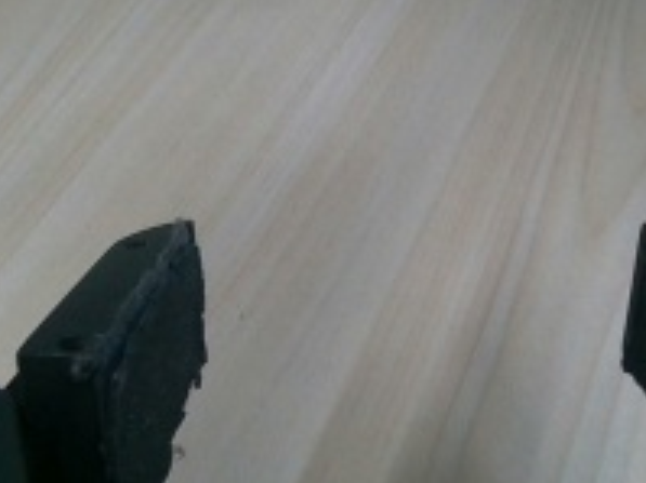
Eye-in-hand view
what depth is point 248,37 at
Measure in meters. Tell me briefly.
0.198 metres.
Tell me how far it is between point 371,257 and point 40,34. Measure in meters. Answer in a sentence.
They're about 0.117 metres apart.
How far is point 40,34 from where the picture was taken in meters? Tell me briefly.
Roughly 0.202 metres from the viewpoint.
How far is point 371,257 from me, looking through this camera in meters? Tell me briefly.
Roughly 0.163 metres.
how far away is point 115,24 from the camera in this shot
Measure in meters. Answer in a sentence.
The depth is 0.202 metres.
